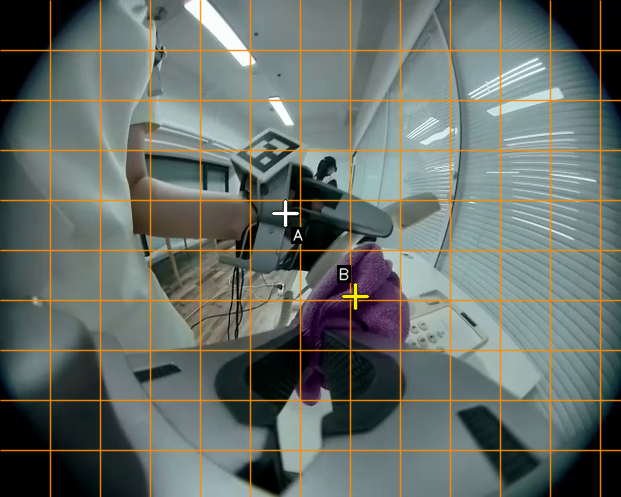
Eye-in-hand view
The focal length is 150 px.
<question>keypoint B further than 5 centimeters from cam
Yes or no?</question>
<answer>Yes</answer>
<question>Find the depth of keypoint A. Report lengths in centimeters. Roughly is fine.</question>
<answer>13 centimeters</answer>
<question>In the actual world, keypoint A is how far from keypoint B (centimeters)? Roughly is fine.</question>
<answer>9 centimeters</answer>
